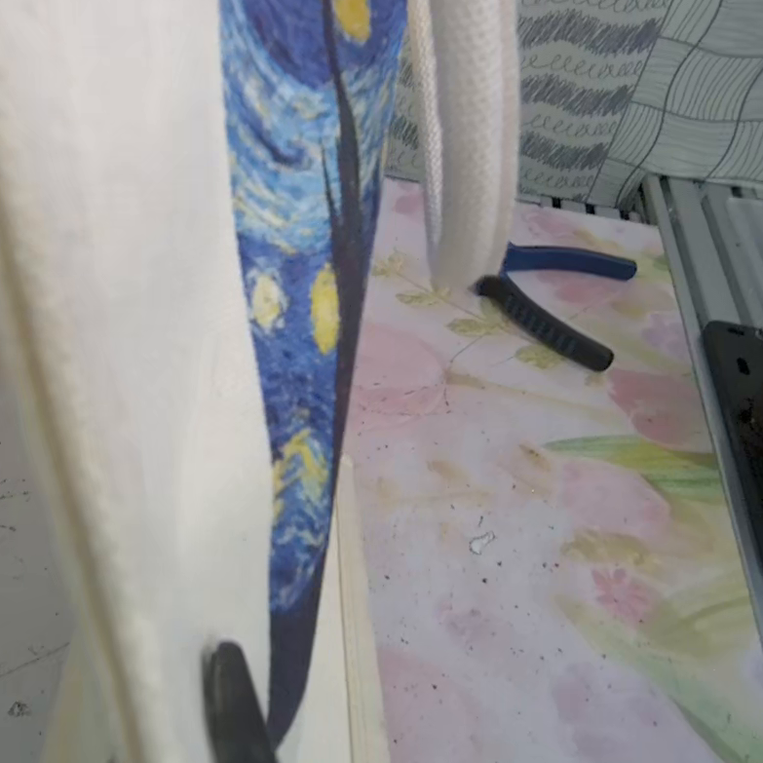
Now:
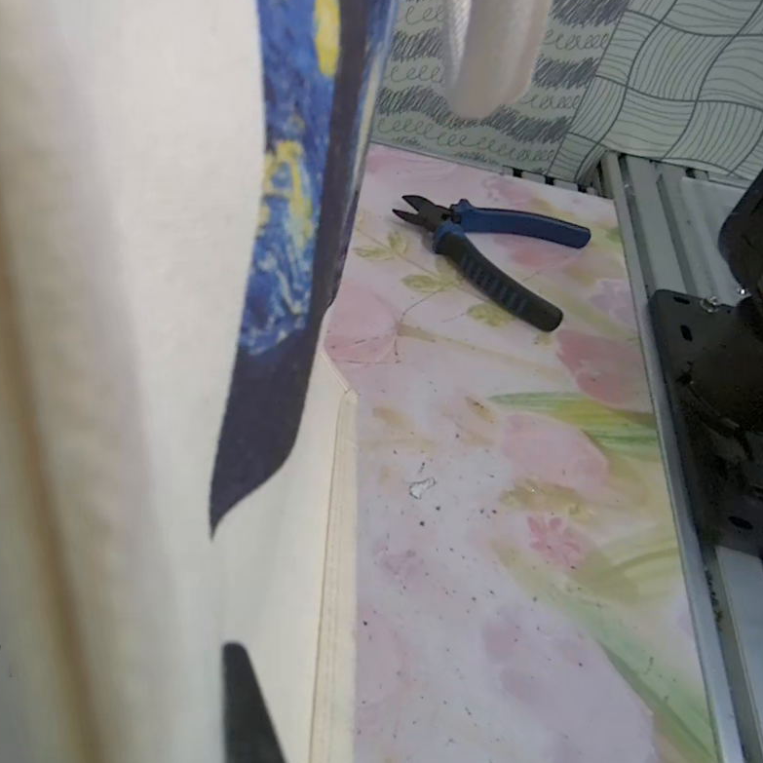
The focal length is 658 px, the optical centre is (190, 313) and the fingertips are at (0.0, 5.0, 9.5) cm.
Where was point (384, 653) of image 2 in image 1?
[455, 718]
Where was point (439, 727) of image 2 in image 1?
out of view
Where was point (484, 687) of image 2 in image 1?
[558, 750]
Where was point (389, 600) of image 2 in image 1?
[457, 662]
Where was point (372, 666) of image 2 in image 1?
[444, 733]
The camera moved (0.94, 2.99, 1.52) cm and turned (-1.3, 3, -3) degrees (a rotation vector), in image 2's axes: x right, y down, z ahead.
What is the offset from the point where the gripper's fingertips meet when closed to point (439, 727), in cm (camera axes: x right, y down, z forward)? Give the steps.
In image 1: out of view, so can't triangulate
Estimated depth: about 28.5 cm
Right of the camera: about 10.8 cm
Down from the camera: about 16.8 cm
Offset = (right, down, depth) - fingertips = (10.8, 16.8, 28.5) - (0.0, 5.0, 9.5) = (10.8, 11.8, 19.0) cm
Would closing now pinch that exact spot? no
